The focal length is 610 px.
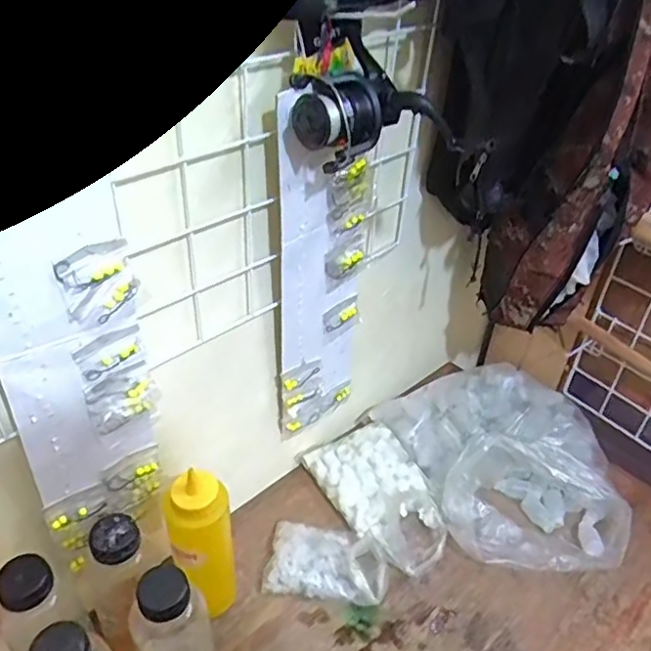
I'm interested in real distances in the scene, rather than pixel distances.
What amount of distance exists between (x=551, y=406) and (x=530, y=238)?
27.3cm

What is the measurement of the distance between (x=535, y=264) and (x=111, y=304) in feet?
1.526

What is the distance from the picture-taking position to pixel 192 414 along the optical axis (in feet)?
2.162

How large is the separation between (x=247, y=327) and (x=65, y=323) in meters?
0.224

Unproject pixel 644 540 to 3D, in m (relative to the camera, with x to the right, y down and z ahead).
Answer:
(0.382, 0.257, 0.731)

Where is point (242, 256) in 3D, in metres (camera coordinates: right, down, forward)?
(-0.074, -0.062, 0.550)

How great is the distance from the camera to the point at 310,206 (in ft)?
1.766

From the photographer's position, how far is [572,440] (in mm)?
785

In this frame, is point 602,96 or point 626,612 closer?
point 602,96

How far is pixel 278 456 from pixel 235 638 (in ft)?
0.699

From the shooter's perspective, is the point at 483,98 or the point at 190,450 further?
the point at 190,450

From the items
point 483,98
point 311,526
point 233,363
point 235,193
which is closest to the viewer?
point 235,193

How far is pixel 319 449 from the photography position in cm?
78.5

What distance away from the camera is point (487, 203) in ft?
2.075

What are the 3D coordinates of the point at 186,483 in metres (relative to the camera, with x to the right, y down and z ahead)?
(-0.125, 0.141, 0.547)

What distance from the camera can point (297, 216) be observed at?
1.757ft

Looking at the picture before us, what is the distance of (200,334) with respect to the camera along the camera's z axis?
0.562m

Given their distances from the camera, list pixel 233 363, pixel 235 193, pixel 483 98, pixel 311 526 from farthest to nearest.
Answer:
1. pixel 311 526
2. pixel 233 363
3. pixel 483 98
4. pixel 235 193

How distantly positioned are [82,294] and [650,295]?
67.1 centimetres

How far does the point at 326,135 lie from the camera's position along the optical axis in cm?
45.1

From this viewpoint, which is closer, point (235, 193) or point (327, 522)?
point (235, 193)

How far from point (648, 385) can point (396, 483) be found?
36.3cm

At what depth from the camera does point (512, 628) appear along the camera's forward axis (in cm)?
65.5
